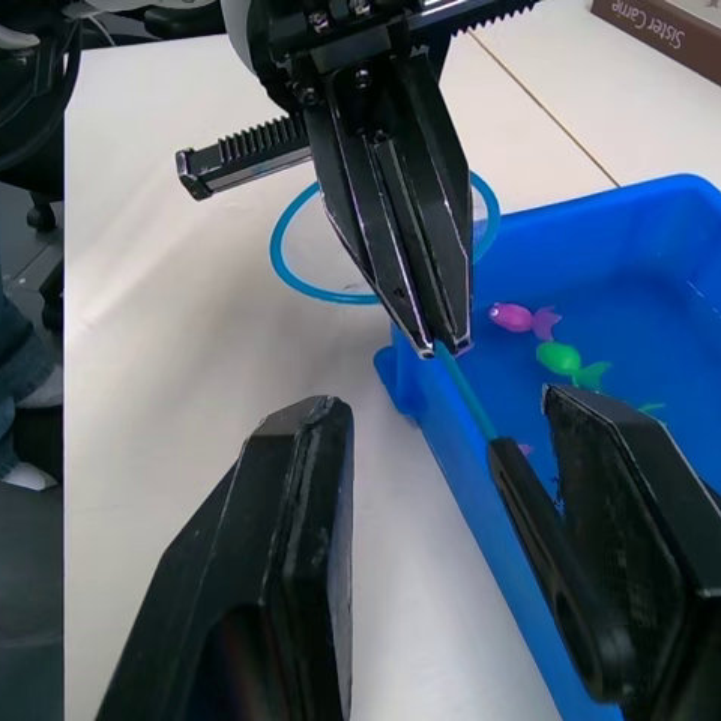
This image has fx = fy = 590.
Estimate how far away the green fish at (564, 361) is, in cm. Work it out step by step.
True size ≈ 3.3 cm
Opposite edges: (536, 349), (600, 377)
Size in pixels = sqrt((600 - 536)^2 + (377 - 349)^2) = 70 px
Distance from the camera = focal length * true size / size in pixels = 590 * 3.3 / 70 = 27.8 cm
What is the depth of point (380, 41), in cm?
13.7
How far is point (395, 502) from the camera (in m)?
0.25
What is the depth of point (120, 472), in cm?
25.4
